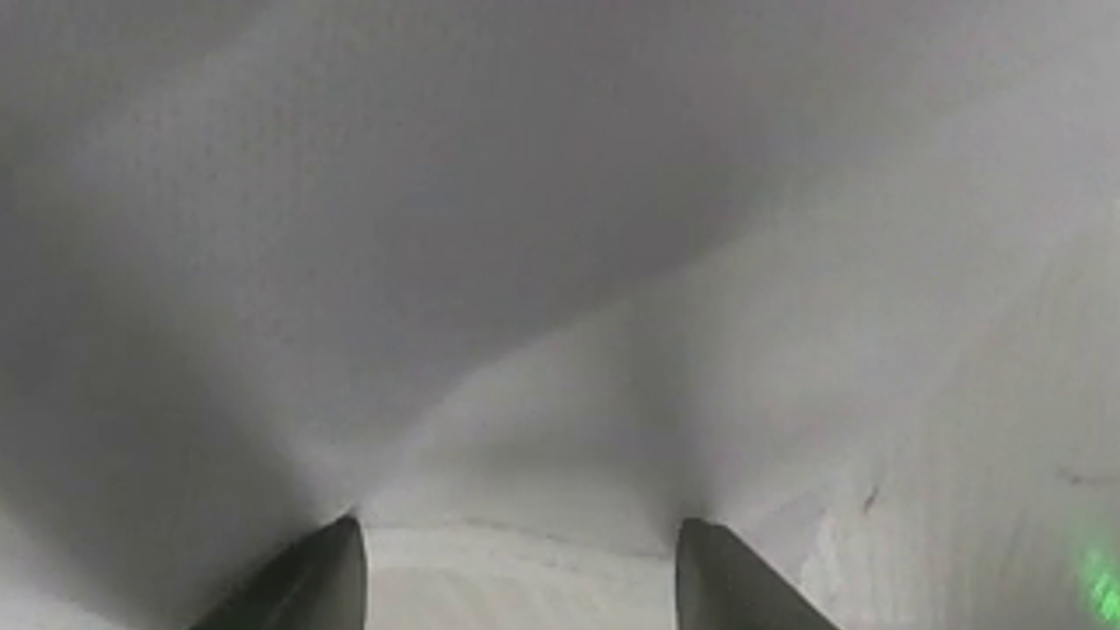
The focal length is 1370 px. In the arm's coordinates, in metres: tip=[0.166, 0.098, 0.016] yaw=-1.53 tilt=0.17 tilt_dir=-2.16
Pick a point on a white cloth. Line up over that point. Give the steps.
White cloth: pixel (92, 71)
Where the gripper would land: (499, 500)
Gap right in the picture ~ -0.027 m
Gap up in the picture ~ 0.072 m
Picture right, in the arm's axes = (cos(yaw), sin(yaw)) = (cos(-1.53), sin(-1.53)) = (0.041, -0.999)
Picture up, in the arm's axes = (-sin(yaw), cos(yaw)) = (0.999, 0.041)
Move = gap right * picture right + gap up * picture up = -0.027 * (0.041, -0.999) + 0.072 * (0.999, 0.041) = (0.071, 0.030) m
Goal = tip + move = (0.166, 0.098) + (0.071, 0.030) = (0.237, 0.128) m
Length of the move = sqrt(0.071**2 + 0.030**2) = 0.077 m
Already lined up (within 0.02 m)? 0.077 >= 0.02, so no
